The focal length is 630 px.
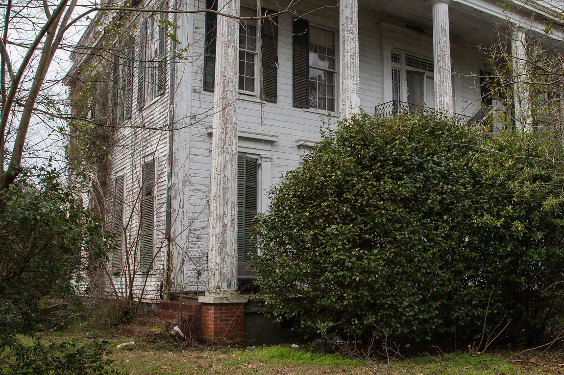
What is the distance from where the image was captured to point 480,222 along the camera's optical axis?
8.27 meters

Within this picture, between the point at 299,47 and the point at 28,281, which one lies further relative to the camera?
the point at 299,47

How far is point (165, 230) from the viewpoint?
12163 mm

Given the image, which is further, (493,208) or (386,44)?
(386,44)

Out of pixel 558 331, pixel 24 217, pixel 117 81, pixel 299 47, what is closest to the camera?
pixel 24 217

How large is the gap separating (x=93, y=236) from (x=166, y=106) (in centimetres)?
665

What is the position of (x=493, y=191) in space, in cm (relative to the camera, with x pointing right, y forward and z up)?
(298, 866, -5)

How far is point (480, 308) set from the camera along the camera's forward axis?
869 centimetres

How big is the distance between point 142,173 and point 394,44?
21.9ft

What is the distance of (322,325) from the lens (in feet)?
27.0

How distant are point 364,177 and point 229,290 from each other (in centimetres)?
291

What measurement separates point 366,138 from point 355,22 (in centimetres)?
379

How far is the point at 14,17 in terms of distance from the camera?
6.23m

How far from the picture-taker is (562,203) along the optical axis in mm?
8560

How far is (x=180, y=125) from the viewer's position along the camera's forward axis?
1238 cm

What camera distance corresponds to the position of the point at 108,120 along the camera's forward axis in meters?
7.88

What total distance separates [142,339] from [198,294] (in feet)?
4.58

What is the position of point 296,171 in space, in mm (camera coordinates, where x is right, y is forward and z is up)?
(221, 9371, 247)

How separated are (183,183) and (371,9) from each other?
20.4 feet

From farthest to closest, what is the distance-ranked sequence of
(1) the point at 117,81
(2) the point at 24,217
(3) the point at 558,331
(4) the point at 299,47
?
(4) the point at 299,47 → (3) the point at 558,331 → (1) the point at 117,81 → (2) the point at 24,217

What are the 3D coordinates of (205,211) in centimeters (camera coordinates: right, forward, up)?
(-144, 1205, -44)

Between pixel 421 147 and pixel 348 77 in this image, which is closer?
pixel 421 147

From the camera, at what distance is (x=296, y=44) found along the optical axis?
13589mm
